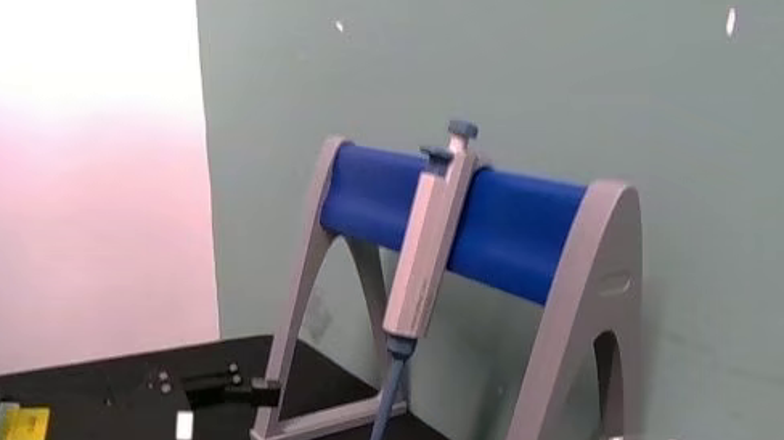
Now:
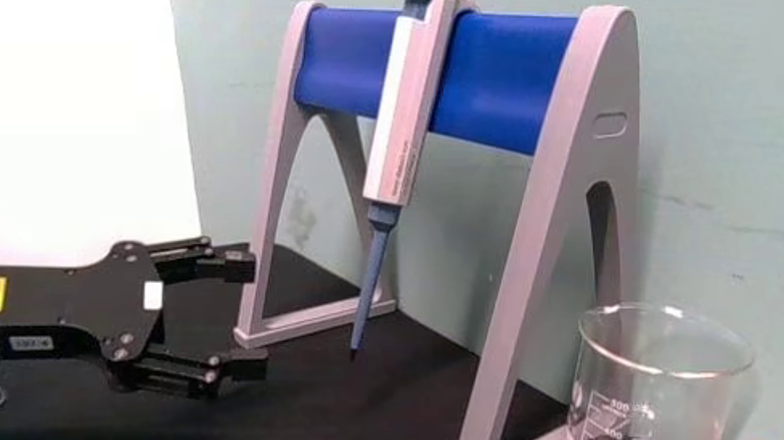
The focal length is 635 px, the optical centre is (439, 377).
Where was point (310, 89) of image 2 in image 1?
[336, 216]
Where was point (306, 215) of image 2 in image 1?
[322, 313]
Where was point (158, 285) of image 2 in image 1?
[189, 415]
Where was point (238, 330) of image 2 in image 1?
[255, 432]
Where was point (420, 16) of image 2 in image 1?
[441, 174]
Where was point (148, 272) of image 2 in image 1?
[180, 401]
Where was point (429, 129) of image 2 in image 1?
[447, 268]
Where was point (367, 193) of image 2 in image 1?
[387, 324]
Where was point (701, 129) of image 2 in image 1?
[700, 278]
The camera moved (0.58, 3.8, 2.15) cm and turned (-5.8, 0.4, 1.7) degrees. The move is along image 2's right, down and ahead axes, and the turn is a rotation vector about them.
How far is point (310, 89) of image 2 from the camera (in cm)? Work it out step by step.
Match in image 1: (336, 216)
Lens distortion: small
With the camera's turn undone = (336, 216) rotated by (5.8, -0.4, -1.7) degrees = (322, 149)
Shift in y = 149 - 89 = 60 px
Pixels from centre = 149 - 377 = -228 px
Depth = (focal length · move down - pixels from centre · move ahead) / shift = (635 · 3.8 - (-228) · 2.15) / 60 = (2413 - (-490.2)) / 60 = 2903.2 / 60 = 48.4 cm
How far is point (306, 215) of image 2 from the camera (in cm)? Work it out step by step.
Match in image 1: (322, 313)
Lens distortion: small
With the camera's turn undone = (322, 313) rotated by (5.8, -0.4, -1.7) degrees = (313, 251)
Shift in y = 251 - 215 = 36 px
Pixels from centre = 251 - 377 = -126 px
Depth = (focal length · move down - pixels from centre · move ahead) / shift = (635 · 3.8 - (-126) · 2.15) / 36 = (2413 - (-270.9)) / 36 = 2683.9 / 36 = 74.6 cm
